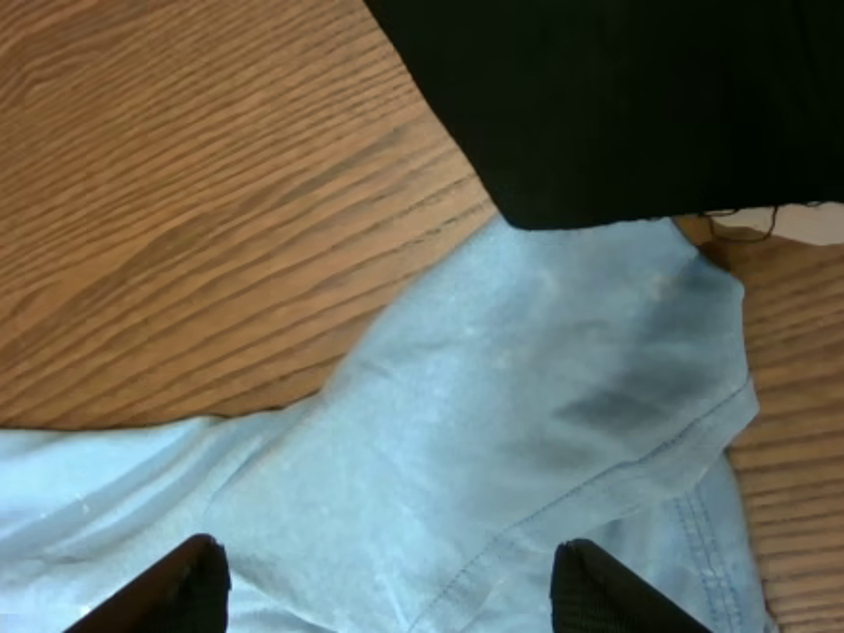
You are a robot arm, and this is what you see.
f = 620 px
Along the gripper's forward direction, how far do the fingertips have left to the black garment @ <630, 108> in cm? 3.8 centimeters from the fingertips.
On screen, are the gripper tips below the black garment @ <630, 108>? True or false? True.
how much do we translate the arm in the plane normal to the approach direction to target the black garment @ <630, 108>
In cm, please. Shift it 4.0 centimeters right and 6.4 centimeters up.
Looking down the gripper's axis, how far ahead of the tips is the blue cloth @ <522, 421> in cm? I'd say 12.3 centimeters.
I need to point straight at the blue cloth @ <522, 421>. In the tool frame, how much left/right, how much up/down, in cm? It's 4.8 centimeters right and 4.9 centimeters down in the gripper's frame.
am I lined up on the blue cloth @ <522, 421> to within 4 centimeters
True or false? false
